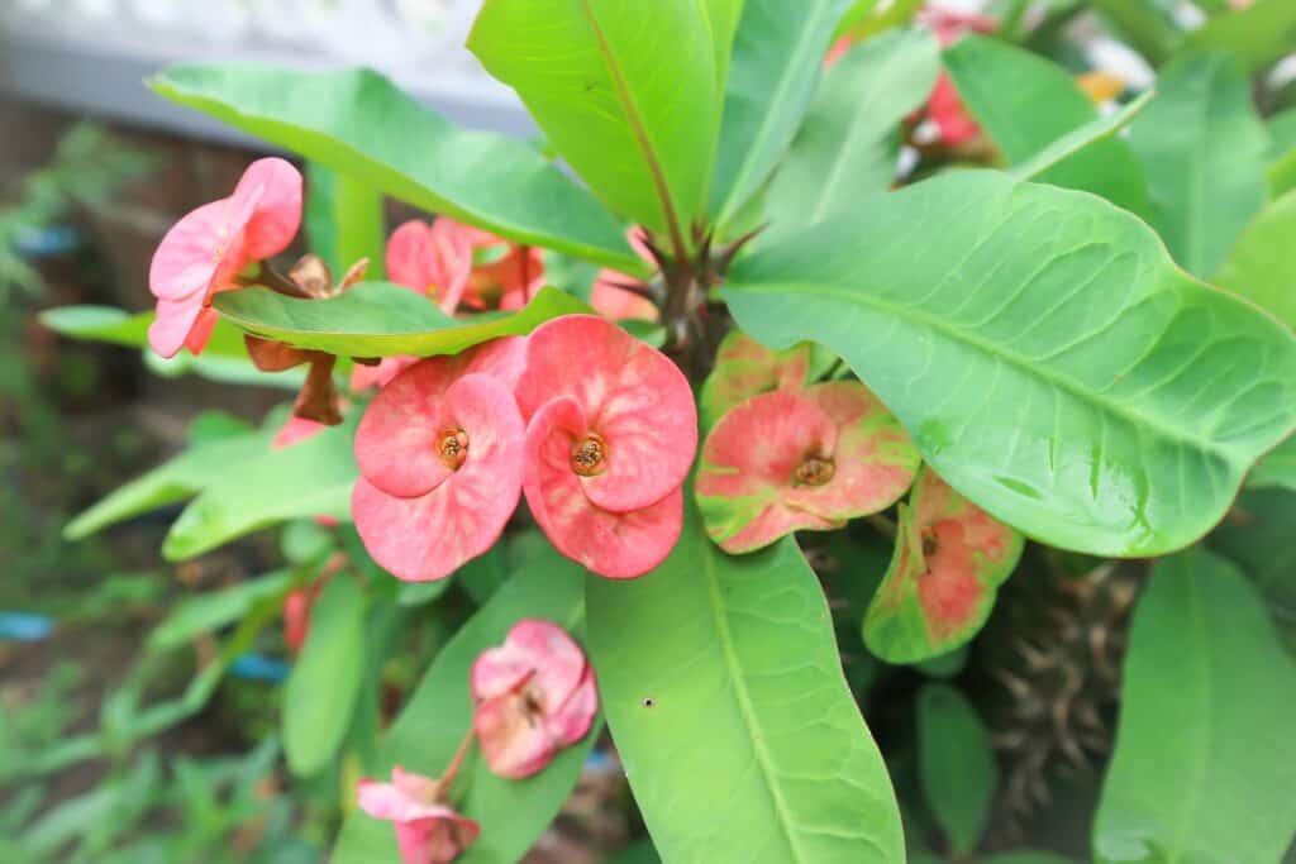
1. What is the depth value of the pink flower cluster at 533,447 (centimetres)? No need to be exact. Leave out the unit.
21
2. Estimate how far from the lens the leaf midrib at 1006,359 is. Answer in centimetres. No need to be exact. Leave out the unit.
22
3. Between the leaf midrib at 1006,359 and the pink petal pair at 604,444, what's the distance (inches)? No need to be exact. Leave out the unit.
3
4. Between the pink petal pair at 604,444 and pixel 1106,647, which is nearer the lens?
pink petal pair at 604,444
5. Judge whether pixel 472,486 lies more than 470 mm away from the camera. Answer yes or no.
No.
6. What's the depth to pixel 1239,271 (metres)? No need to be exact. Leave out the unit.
0.27
